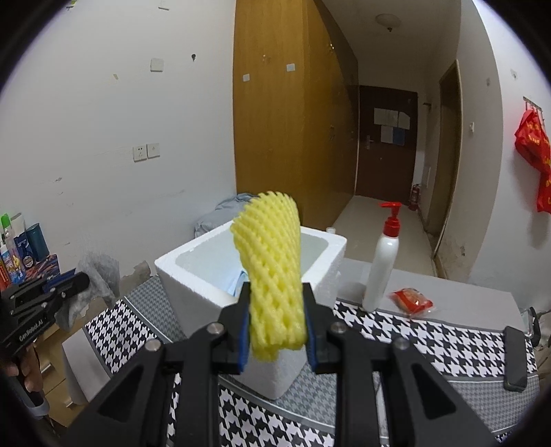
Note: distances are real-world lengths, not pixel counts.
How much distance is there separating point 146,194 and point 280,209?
1.149 m

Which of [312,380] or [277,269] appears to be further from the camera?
[312,380]

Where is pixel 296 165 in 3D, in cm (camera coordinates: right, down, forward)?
(13.7, -46.6, 137.6)

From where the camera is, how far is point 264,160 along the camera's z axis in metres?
1.477

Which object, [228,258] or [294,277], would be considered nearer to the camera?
[294,277]

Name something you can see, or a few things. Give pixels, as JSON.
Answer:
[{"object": "foam box", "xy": [193, 271]}, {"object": "yellow foam net", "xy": [272, 271]}]

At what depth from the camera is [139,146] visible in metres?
0.880

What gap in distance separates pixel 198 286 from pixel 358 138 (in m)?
3.832

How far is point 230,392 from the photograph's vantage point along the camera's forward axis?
0.219 metres

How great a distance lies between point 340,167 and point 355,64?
2033 mm

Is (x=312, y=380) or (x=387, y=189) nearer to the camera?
(x=312, y=380)

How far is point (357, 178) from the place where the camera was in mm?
3548

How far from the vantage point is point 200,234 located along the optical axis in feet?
4.318

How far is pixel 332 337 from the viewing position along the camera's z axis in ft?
0.236

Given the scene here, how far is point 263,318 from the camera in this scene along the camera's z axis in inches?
3.44

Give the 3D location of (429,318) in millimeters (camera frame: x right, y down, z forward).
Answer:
(298, 164, 303)

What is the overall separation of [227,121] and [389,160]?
290.9 cm

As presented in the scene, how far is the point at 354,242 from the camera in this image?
2125 millimetres
